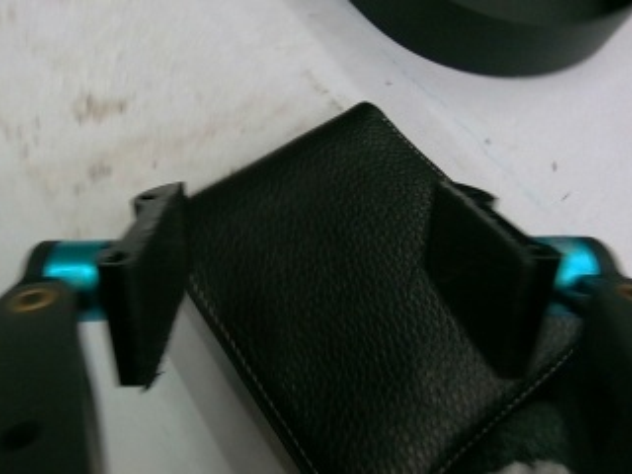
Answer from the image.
From the viewpoint of this shot, is pixel (186,135) under 40 centimetres away? (yes/no)
yes
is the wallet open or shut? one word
Shut
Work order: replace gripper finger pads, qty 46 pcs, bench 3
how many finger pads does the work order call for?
46 pcs
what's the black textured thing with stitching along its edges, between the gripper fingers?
It looks like a black leather wallet.
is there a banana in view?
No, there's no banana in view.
Can you tell how far the flat black stitched-leather wallet at pixel (330,297) is from the camera? In cm, please. A rough figure will do. Spell it out.
fourteen centimetres
Please tell me whether pixel (153,155) or pixel (160,453) is farther from the camera.
pixel (153,155)
